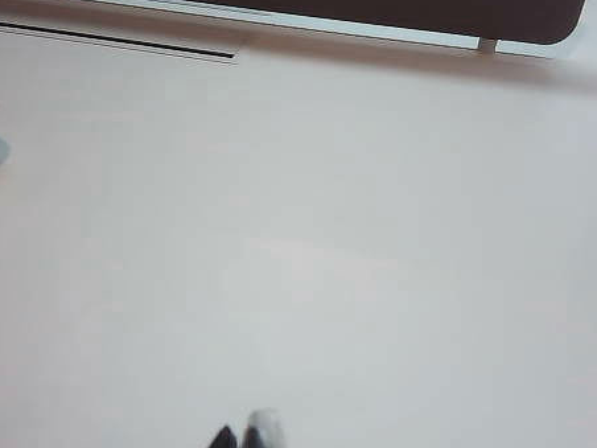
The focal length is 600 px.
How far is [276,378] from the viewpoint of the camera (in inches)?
14.05

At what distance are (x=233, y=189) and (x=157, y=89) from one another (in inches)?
8.63

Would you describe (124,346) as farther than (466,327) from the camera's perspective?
No

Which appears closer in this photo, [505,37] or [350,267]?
[350,267]

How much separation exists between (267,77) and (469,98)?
240 millimetres

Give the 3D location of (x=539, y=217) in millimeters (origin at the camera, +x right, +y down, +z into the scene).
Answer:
(205, -6, 513)

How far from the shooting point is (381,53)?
31.70 inches

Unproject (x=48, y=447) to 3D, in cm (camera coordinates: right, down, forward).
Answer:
(-12.8, 11.4, 31.2)

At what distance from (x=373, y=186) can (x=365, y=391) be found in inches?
8.84

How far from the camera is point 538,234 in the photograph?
0.493m

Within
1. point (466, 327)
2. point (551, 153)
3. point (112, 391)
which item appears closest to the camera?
point (112, 391)

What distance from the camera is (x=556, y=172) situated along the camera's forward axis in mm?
577

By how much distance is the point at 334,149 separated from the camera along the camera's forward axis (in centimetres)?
58.3

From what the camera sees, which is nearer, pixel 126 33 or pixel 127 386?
pixel 127 386

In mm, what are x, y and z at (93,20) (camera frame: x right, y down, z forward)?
(-285, -282, 828)

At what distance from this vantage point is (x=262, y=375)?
1.171ft

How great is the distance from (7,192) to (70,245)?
0.304 feet

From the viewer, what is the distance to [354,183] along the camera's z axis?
53.6 cm

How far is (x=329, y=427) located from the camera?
33.3cm

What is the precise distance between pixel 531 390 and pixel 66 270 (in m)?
0.311

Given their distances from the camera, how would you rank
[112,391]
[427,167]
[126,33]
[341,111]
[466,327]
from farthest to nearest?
[126,33]
[341,111]
[427,167]
[466,327]
[112,391]

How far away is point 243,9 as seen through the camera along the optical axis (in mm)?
870

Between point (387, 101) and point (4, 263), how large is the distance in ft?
1.434
